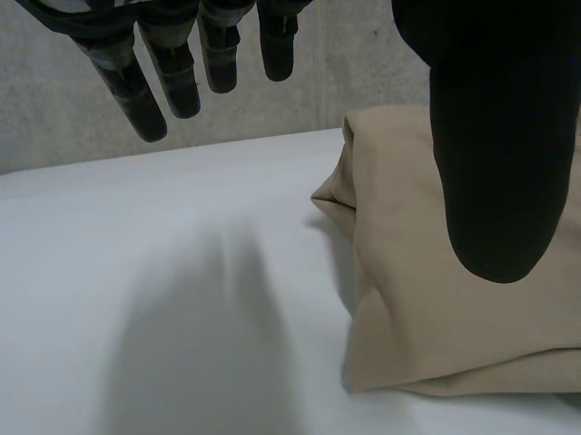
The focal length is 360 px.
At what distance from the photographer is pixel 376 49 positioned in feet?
2.01

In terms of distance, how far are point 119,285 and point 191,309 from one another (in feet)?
0.25

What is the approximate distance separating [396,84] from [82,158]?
1.833 feet

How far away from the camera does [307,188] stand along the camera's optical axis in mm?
474

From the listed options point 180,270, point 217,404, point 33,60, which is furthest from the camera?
point 33,60

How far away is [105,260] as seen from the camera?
0.35 m

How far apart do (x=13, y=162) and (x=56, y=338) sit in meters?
0.42

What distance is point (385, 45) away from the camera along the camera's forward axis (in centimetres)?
61.3

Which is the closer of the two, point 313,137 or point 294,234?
point 294,234

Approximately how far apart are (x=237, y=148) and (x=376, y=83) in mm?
277

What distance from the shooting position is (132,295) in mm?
323

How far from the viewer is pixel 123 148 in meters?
0.59

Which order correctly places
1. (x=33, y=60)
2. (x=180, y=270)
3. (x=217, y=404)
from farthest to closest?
(x=33, y=60) > (x=180, y=270) > (x=217, y=404)

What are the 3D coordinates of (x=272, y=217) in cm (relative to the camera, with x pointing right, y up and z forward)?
(-2.2, 0.4, 42.4)

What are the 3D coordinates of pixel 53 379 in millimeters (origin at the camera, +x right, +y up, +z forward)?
(-174, -116, 258)

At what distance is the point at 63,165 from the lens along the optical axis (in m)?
0.58

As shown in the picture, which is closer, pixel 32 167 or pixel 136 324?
pixel 136 324

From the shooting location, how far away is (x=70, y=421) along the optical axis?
237mm

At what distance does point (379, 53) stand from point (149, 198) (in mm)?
456

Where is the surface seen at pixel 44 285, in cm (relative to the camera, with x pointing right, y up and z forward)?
(-22.8, -6.0, 32.6)

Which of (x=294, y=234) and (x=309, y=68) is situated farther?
(x=309, y=68)

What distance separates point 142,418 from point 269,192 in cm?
29.0

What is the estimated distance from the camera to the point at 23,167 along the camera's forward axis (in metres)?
0.57
